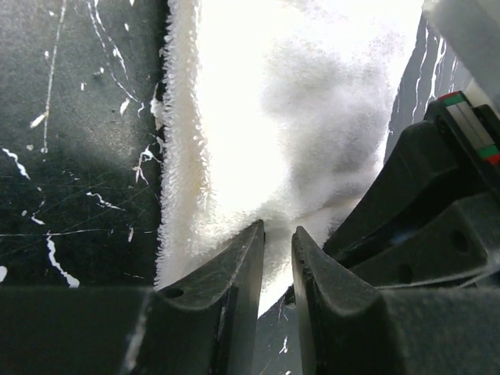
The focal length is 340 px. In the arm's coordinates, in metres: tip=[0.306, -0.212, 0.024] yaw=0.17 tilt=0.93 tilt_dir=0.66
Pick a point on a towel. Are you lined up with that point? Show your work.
Towel: at (286, 66)
Where the gripper would land if lowered straight down: (263, 227)
Offset right in the picture ~ 0.017 m
Offset up in the picture ~ 0.068 m
Picture right, in the arm's axes = (cos(yaw), sin(yaw)) = (cos(0.17), sin(0.17)) = (0.986, 0.169)
Picture up, in the arm's axes = (-sin(yaw), cos(yaw)) = (-0.169, 0.986)
Move = offset right * picture right + offset up * picture up = 0.017 * (0.986, 0.169) + 0.068 * (-0.169, 0.986) = (0.005, 0.070) m
Goal = tip + move = (0.306, -0.212) + (0.005, 0.070) = (0.311, -0.142) m
Distance to move = sqrt(0.005**2 + 0.070**2) = 0.070 m
Lined up (within 0.02 m)? 0.070 >= 0.02, so no
